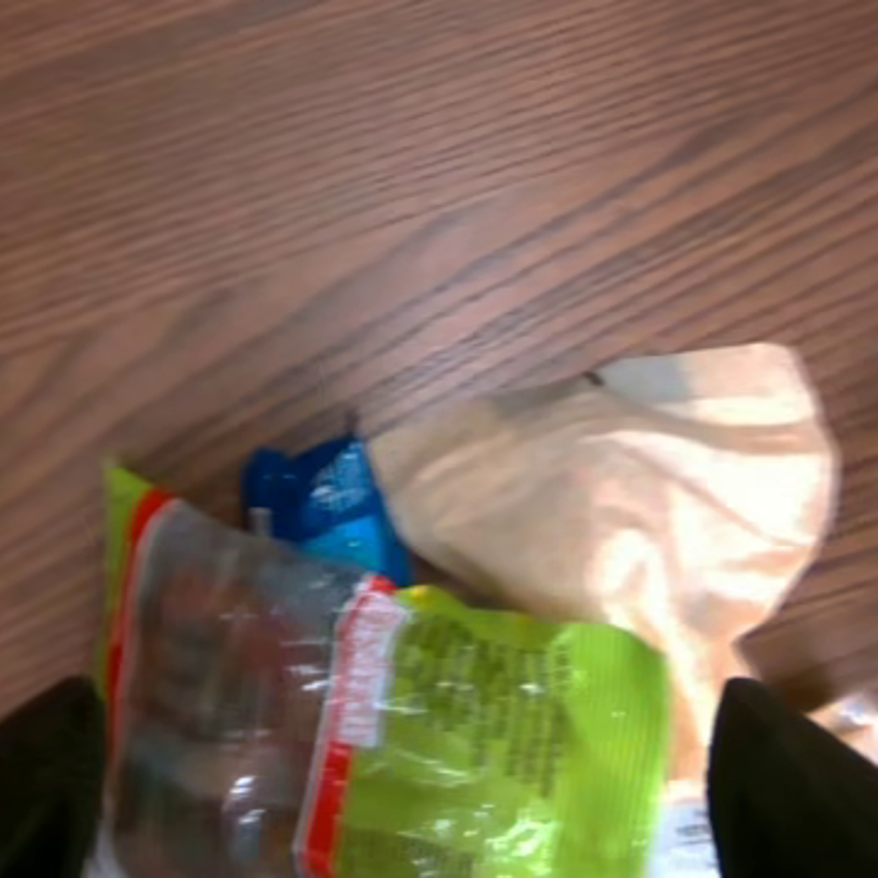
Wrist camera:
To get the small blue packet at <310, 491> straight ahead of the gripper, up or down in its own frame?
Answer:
Down.
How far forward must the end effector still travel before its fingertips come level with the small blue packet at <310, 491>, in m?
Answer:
0.13 metres.
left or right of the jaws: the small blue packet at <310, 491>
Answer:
Left.
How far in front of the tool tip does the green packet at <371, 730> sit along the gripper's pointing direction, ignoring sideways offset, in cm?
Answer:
8 centimetres.
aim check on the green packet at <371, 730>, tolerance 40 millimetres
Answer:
No.
